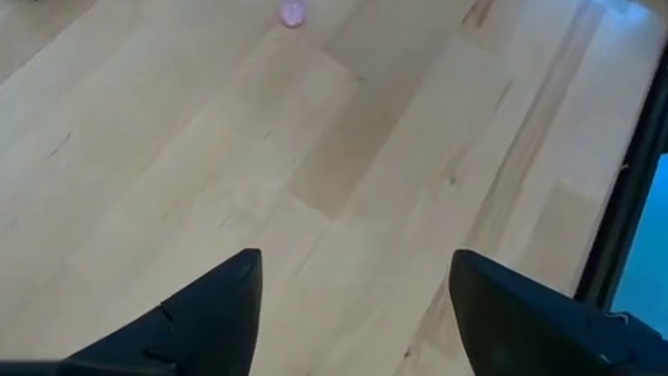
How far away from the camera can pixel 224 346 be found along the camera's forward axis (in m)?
0.08

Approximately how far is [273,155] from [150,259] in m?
0.12

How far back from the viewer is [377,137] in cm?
39.5

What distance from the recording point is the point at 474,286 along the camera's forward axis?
0.09 m

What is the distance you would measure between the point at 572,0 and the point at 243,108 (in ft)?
1.21

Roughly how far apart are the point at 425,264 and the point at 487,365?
0.897 ft

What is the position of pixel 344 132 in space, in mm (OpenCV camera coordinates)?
(8, -46, 391)

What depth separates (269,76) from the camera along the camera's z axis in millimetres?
401

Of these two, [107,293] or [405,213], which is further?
[405,213]

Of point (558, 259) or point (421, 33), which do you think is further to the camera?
point (421, 33)

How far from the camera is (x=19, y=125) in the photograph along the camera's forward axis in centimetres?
34.7

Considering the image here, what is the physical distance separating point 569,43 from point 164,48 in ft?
1.28

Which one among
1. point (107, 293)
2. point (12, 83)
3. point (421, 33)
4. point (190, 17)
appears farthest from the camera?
point (421, 33)

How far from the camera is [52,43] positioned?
38.0cm

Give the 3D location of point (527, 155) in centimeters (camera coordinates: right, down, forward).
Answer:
(16.9, -2.8, 41.3)

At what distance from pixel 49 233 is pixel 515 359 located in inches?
13.20

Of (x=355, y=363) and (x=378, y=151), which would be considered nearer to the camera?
(x=355, y=363)

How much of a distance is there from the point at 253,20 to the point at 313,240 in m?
0.21

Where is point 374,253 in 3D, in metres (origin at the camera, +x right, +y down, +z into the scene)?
(0.030, 0.050, 0.354)

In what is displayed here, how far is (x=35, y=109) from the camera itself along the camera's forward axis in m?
0.35

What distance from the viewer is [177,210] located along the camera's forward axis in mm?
341

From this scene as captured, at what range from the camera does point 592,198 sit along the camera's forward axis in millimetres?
407

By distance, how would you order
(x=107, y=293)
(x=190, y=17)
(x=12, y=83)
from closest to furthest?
1. (x=107, y=293)
2. (x=12, y=83)
3. (x=190, y=17)
